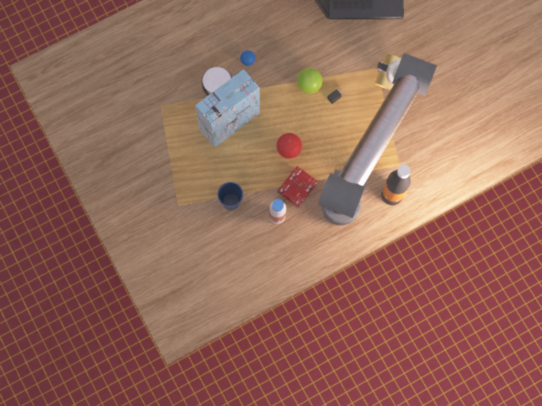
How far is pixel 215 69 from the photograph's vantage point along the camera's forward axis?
272.1 centimetres

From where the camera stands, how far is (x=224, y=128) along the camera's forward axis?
2.621 meters

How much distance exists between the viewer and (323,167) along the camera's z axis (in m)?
2.690

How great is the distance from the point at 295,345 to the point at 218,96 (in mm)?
1073

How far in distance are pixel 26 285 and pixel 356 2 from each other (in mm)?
1442

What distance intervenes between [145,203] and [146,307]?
280 mm

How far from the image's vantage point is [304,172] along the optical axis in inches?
104.70

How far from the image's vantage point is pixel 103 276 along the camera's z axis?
3.327m

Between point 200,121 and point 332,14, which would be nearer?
point 200,121

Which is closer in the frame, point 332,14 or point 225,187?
point 225,187

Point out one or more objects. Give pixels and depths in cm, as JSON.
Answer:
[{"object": "ball", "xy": [247, 57], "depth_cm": 272.5}, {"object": "bottle", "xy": [277, 211], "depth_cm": 255.4}]

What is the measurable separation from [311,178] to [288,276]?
0.267 meters

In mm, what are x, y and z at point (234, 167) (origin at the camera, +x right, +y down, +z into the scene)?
(-99, -95, 2688)

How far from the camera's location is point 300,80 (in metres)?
2.698

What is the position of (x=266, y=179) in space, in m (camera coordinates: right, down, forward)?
(-0.013, -0.063, 2.680)

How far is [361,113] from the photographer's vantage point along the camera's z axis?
2.731m

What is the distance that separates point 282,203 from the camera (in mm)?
2542

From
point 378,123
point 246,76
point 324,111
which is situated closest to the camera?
point 378,123
